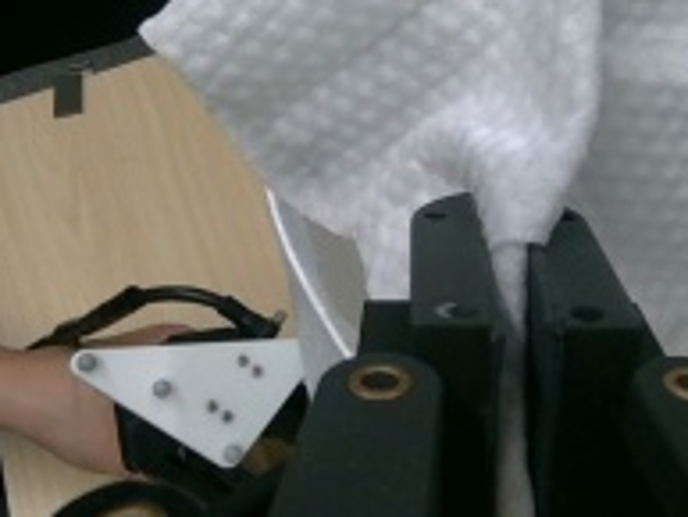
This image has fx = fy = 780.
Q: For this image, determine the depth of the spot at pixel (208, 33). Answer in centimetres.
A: about 11.0 centimetres
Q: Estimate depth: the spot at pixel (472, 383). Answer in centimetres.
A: about 7.6 centimetres
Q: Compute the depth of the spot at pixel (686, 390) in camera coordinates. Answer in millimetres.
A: about 68 millimetres
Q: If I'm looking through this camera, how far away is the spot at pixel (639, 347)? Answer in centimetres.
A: about 7.2 centimetres
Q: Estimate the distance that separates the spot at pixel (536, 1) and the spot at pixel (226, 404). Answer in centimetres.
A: about 23.4 centimetres
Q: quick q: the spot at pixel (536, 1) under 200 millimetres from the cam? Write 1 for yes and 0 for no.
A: 1
